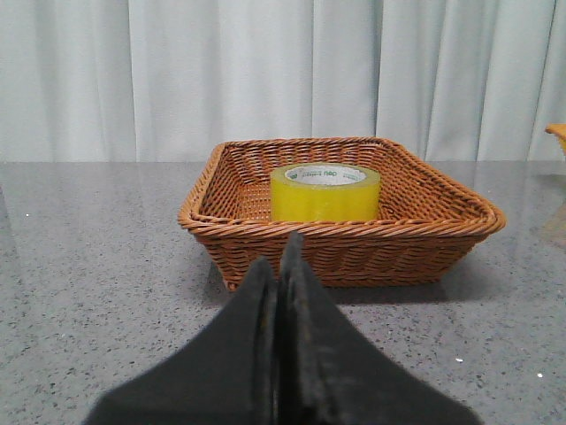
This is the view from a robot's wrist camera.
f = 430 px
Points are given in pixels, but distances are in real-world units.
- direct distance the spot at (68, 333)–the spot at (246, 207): 253 millimetres
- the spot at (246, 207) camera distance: 511 millimetres
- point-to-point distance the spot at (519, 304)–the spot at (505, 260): 77 millimetres
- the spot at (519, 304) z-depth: 326 millimetres
